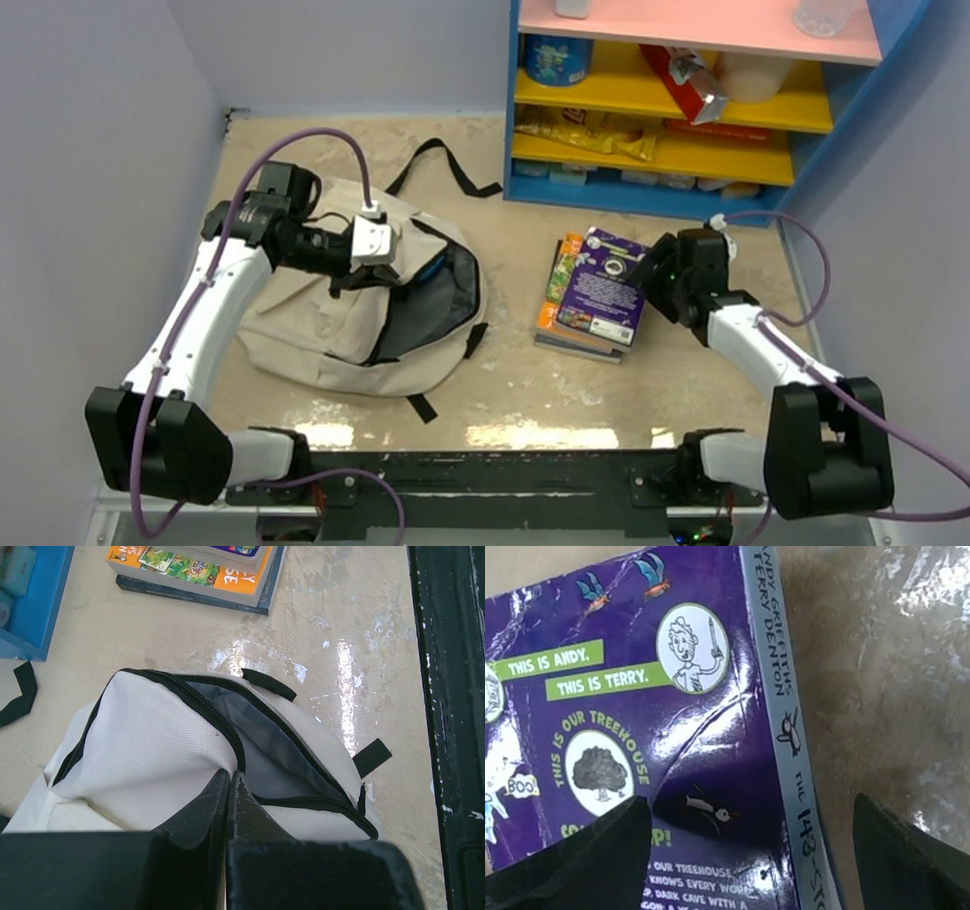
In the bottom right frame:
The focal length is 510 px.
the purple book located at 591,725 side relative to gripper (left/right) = left
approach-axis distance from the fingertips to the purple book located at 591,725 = 2.2 centimeters
